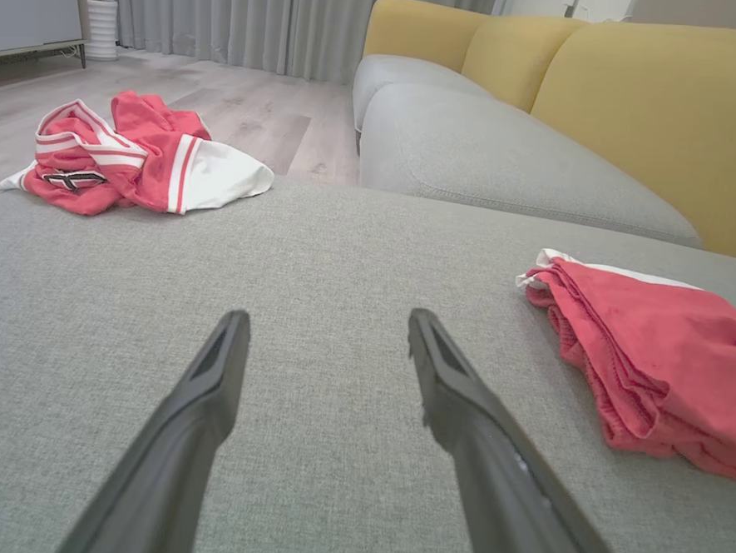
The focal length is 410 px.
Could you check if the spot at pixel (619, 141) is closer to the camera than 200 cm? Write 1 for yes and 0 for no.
1
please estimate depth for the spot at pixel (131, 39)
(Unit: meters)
3.277 m
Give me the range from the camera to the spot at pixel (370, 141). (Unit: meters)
1.201 m
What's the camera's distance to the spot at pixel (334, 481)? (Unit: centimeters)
18.1 cm
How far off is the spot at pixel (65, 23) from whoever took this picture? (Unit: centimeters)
211.5 cm
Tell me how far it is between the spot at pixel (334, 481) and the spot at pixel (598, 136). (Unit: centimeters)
128.1 cm
